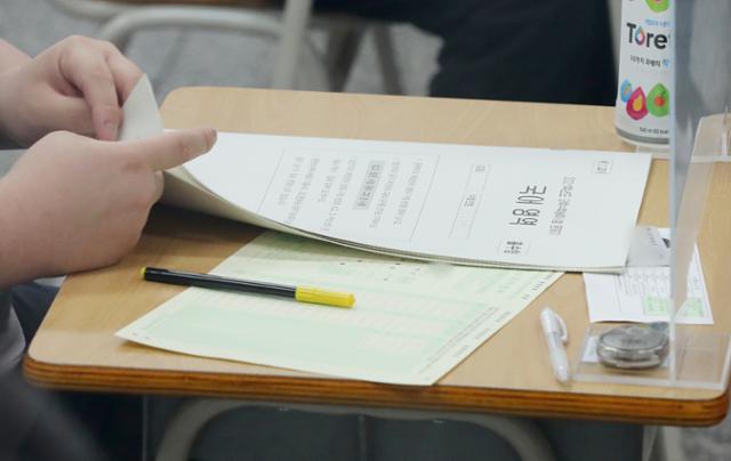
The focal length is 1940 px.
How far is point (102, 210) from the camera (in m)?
1.241
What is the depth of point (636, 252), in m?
1.248
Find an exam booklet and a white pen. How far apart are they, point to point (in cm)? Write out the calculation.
Exam booklet: pixel (423, 196), depth ≈ 132.1 cm
White pen: pixel (556, 342), depth ≈ 114.5 cm
Offset across the image ≈ 11.6 cm
Depth offset = 132.1 − 114.5 = 17.6 cm
Distance = √(offset across the image² + depth offset²) = √(11.6² + 17.6²) = 21.1 cm
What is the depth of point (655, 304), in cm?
118.9
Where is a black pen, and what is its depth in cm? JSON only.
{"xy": [249, 285], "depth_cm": 121.3}
